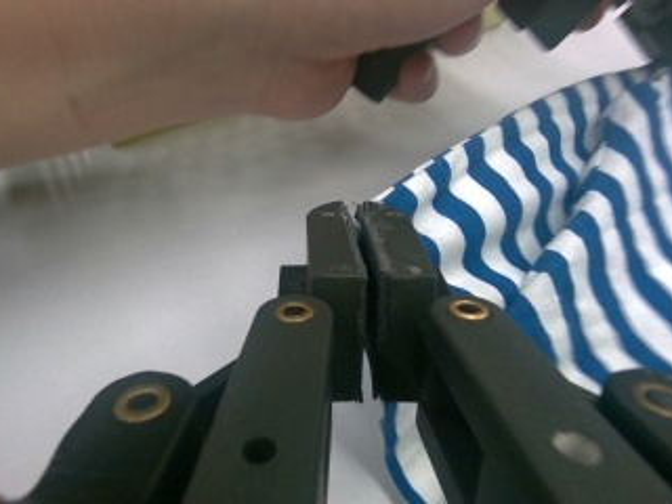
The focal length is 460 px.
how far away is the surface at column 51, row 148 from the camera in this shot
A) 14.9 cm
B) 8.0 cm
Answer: A) 14.9 cm
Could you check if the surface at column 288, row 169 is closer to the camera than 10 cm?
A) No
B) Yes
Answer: A) No
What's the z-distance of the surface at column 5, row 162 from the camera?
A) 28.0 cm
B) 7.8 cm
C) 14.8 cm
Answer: C) 14.8 cm
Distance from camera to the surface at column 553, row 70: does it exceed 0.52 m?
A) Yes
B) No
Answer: B) No
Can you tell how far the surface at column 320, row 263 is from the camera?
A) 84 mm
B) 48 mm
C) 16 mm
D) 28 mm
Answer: A) 84 mm
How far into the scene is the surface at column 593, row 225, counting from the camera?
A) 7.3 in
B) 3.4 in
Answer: A) 7.3 in
